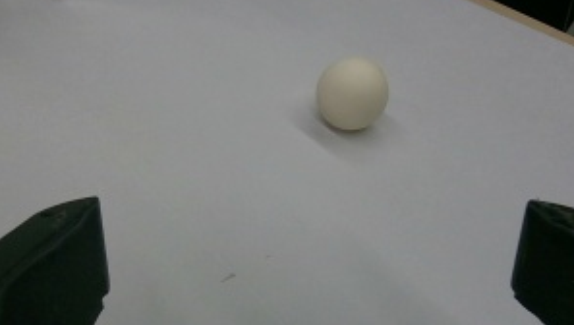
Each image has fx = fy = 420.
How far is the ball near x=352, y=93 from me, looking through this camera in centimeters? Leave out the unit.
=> 22.4
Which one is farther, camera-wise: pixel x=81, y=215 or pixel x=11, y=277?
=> pixel x=81, y=215
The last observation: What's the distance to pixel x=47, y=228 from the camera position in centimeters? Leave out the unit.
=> 7.2
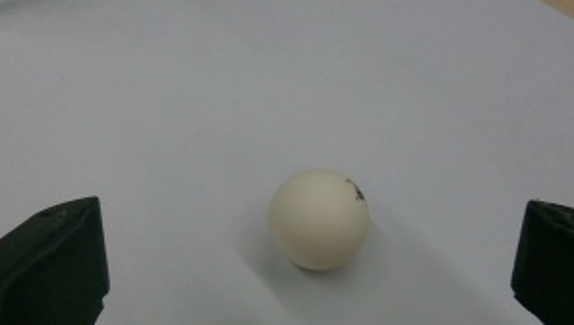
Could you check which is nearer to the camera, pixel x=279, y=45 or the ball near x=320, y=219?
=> ball near x=320, y=219
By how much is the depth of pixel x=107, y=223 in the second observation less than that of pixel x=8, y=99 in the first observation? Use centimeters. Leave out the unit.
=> 4.3
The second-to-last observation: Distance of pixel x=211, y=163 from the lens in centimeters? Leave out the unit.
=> 20.9
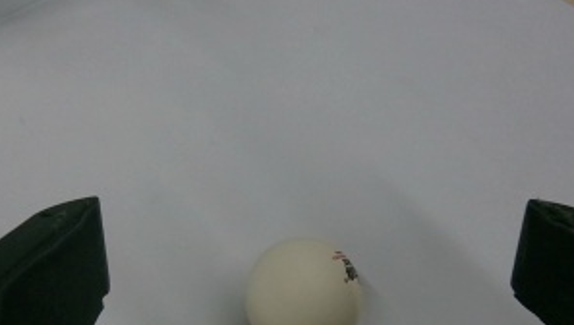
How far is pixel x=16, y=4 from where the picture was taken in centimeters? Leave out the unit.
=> 23.4
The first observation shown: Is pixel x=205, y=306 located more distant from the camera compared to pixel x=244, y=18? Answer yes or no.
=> no
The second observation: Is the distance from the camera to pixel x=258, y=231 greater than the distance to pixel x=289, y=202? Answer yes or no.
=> yes
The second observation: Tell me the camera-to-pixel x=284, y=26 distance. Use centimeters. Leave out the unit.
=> 26.3
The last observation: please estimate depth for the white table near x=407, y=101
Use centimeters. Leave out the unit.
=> 21.8
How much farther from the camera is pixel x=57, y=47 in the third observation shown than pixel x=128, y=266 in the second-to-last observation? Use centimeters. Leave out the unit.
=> 5.3
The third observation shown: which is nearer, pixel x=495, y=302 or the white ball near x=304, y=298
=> white ball near x=304, y=298
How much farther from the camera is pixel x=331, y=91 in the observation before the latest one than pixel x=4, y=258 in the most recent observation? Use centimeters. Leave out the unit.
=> 17.3
